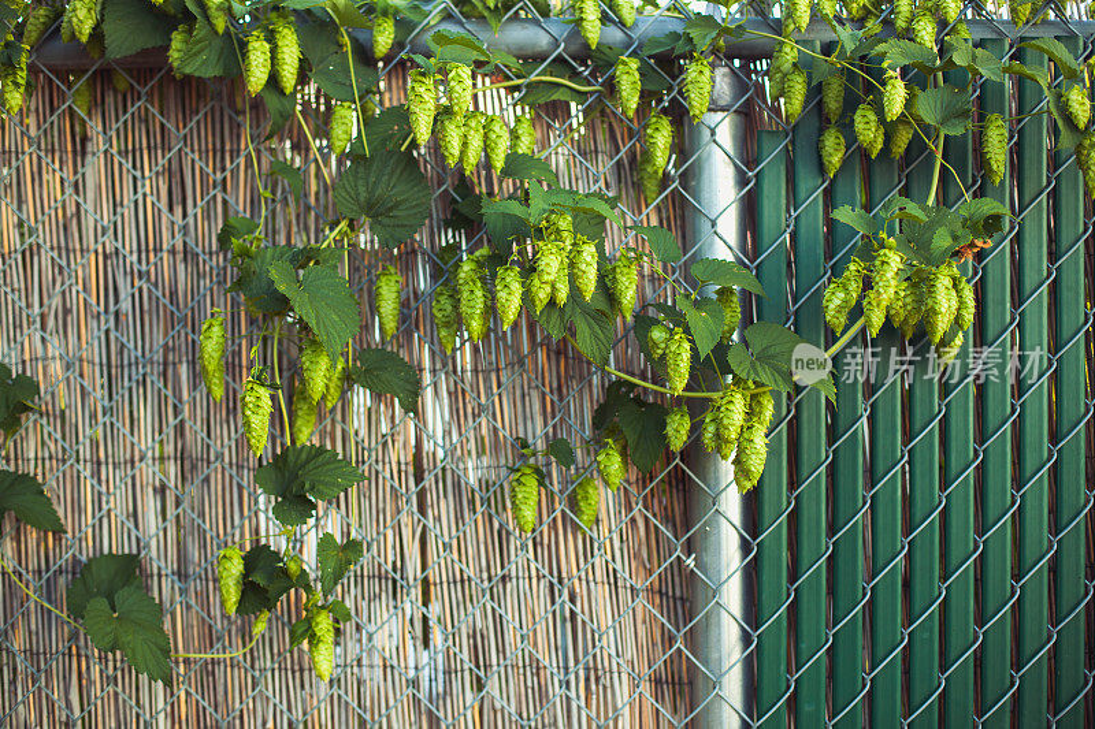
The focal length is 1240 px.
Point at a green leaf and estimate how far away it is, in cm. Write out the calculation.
Pixel: (385, 196)
Opposite edges: (348, 168), (423, 223)
Apparent span = √((423 - 348)² + (223 - 168)²) = 93 px
Actual span ≈ 8.5 cm
Depth = focal length × actual span / apparent span = 1240 × 8.5 / 93 = 113.3 cm
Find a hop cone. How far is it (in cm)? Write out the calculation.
Pixel: (212, 356)
Opposite edges: (214, 313), (216, 401)
Apparent span = √((216 - 214)² + (401 - 313)²) = 88 px
Actual span ≈ 7.8 cm
Depth = focal length × actual span / apparent span = 1240 × 7.8 / 88 = 109.9 cm
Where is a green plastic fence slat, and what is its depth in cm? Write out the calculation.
Pixel: (994, 446)
Opposite edges: (994, 41), (994, 725)
Apparent span = 725 - 41 = 684 px
Actual span ≈ 65.5 cm
Depth = focal length × actual span / apparent span = 1240 × 65.5 / 684 = 118.7 cm
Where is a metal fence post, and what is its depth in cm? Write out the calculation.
Pixel: (711, 472)
Opposite edges: (722, 67), (722, 724)
Apparent span = 724 - 67 = 657 px
Actual span ≈ 62.0 cm
Depth = focal length × actual span / apparent span = 1240 × 62.0 / 657 = 117.0 cm
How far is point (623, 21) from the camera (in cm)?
115.3
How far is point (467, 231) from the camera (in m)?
1.176
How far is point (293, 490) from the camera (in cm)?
111.5
